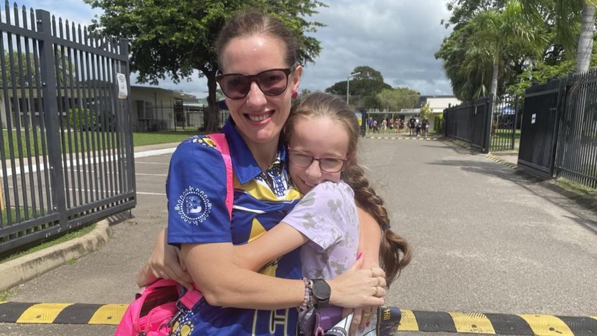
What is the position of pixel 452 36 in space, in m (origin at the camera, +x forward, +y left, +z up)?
(35.53, -13.90, 11.84)

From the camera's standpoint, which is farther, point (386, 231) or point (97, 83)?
point (97, 83)

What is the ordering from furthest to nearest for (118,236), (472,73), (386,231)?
(472,73) > (118,236) > (386,231)

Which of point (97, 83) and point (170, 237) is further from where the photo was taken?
point (97, 83)

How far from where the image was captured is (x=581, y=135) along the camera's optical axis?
8.22 meters

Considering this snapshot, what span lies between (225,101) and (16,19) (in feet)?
12.1

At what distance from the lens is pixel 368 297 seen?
1.37 meters

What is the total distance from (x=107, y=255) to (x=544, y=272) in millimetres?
4828

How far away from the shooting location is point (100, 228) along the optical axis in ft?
16.4

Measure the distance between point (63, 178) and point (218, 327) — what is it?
4111 millimetres

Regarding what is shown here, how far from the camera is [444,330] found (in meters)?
3.04

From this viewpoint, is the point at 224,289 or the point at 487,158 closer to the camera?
the point at 224,289

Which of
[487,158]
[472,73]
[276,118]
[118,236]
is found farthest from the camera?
[472,73]

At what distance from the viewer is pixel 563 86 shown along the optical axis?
912 cm

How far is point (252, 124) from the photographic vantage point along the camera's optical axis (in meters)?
1.37

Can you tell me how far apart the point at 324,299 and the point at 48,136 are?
169 inches

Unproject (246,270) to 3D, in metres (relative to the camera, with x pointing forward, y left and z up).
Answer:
(1.22, 0.16, -0.32)

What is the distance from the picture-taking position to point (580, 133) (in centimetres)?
827

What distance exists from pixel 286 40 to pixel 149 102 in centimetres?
3569

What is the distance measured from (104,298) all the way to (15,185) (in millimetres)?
1386

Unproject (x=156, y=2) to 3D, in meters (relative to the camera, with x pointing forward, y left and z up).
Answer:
(23.44, 8.48, 9.83)

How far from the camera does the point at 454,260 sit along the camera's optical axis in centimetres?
450

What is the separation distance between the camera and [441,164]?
43.5 ft
